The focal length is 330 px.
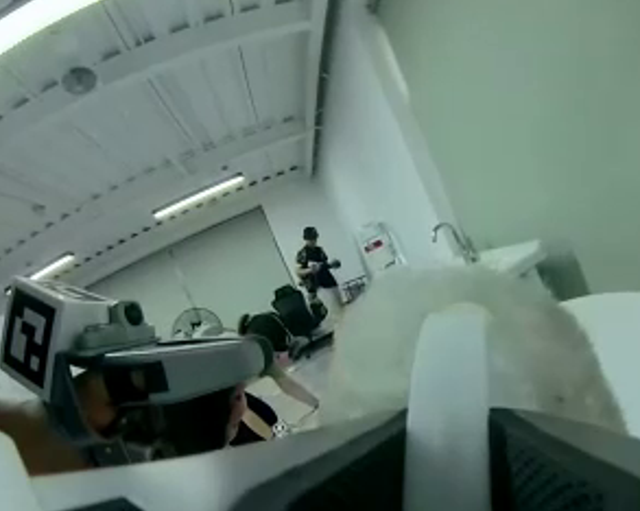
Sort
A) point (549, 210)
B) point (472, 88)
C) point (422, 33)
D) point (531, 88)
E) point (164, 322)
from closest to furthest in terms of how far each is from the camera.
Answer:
point (531, 88), point (549, 210), point (472, 88), point (422, 33), point (164, 322)

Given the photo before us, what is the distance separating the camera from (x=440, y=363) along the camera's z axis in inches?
3.87

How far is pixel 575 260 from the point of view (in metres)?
1.03

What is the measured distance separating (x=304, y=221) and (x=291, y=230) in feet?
0.76

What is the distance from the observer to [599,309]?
0.68 metres

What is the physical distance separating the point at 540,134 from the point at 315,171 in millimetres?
4246

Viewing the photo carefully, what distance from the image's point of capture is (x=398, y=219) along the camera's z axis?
96.42 inches

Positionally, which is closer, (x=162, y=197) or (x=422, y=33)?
(x=422, y=33)

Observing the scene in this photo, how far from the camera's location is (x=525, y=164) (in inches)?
43.87

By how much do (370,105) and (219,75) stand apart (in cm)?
133.1

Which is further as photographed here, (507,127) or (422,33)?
(422,33)

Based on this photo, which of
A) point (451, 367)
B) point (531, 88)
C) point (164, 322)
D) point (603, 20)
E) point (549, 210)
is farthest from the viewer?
point (164, 322)

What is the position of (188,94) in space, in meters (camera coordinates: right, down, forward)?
(-1.139, -1.255, 2.695)

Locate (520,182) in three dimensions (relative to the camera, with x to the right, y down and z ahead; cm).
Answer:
(82.0, -31.6, 118.0)

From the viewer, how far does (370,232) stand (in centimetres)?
284.4

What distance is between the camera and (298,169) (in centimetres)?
518.3

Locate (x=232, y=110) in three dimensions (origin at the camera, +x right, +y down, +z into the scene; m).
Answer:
(-0.890, -1.337, 3.173)

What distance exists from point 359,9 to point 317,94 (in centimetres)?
144.1

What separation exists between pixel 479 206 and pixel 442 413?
170.9 centimetres

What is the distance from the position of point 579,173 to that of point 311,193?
4461 millimetres

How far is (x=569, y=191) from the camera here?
3.063 feet

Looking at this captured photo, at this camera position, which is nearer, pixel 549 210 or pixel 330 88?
pixel 549 210

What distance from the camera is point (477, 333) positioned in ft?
0.33
